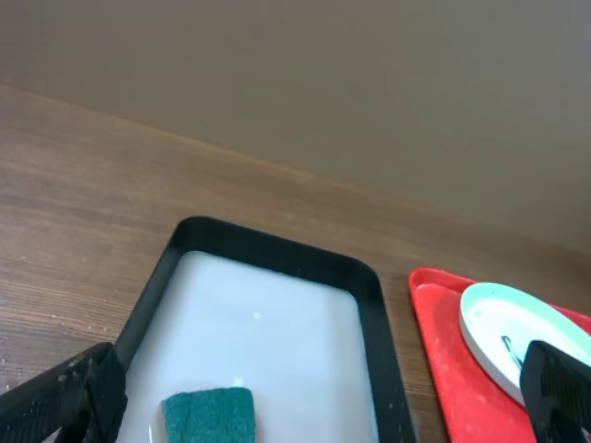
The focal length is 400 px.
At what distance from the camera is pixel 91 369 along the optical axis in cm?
8.6

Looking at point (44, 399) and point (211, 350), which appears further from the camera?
point (211, 350)

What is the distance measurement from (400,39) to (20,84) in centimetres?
50.5

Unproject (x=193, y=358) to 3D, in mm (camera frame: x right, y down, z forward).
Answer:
(-70, 95, 283)

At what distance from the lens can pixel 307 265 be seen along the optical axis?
38.3 cm

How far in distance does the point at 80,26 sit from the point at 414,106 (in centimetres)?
44.7

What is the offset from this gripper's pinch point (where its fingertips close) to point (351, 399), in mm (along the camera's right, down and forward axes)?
(35, 96, 194)

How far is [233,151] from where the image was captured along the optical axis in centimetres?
59.8

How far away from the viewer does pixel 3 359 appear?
0.820 ft

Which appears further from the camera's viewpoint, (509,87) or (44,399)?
(509,87)

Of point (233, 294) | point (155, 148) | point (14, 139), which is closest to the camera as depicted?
point (233, 294)

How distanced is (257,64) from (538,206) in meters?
0.52

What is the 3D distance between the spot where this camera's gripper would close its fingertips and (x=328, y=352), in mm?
238

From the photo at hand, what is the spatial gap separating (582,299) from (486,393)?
33.4 cm

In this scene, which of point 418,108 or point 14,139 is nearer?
point 14,139

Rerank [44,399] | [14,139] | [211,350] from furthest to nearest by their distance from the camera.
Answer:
[14,139], [211,350], [44,399]

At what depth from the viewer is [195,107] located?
568 mm

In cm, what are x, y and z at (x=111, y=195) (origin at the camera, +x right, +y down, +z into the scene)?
(-18.6, -2.7, 42.0)

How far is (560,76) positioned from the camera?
0.55 m

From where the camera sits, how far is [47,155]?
44.3cm

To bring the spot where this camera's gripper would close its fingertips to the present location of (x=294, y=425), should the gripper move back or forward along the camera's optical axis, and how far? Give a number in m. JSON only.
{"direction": "forward", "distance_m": 0.166}

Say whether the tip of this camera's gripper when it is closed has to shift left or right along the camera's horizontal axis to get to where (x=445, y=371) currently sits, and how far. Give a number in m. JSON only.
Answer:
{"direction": "right", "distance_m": 0.126}

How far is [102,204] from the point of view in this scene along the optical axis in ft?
1.32

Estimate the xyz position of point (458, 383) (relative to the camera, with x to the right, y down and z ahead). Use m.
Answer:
(0.142, 0.141, 0.336)

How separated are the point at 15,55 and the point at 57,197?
0.874 ft

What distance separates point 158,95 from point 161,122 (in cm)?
3.8

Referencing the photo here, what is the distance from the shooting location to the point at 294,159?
61.2cm
